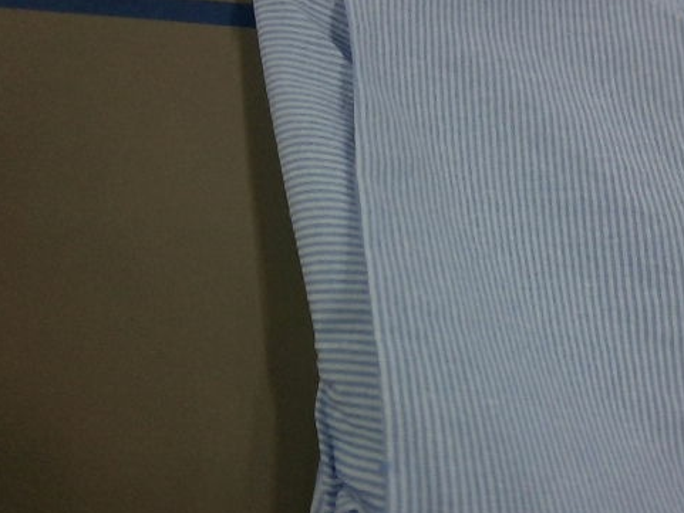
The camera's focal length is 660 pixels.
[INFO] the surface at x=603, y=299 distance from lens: 0.196 metres
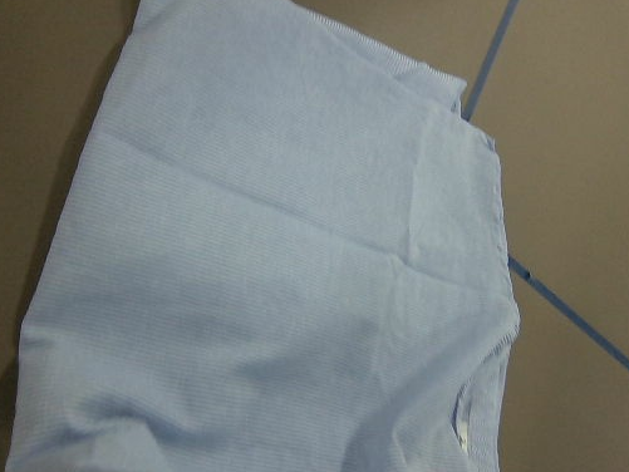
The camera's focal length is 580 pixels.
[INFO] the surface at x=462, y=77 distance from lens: 0.510 metres
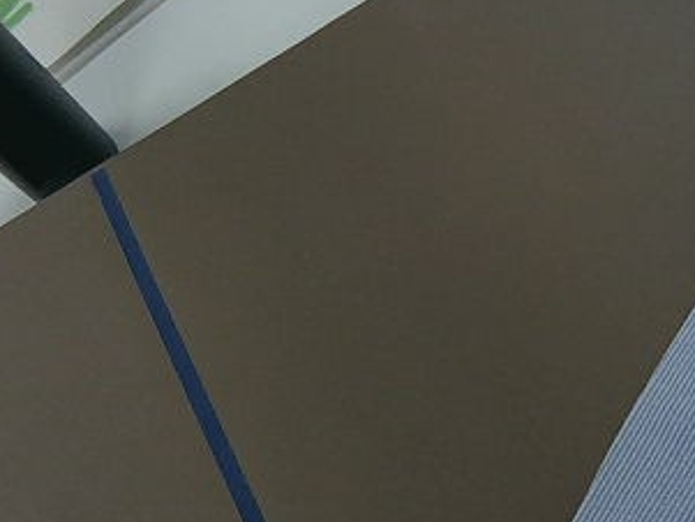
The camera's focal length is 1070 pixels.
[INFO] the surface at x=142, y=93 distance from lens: 0.826 metres
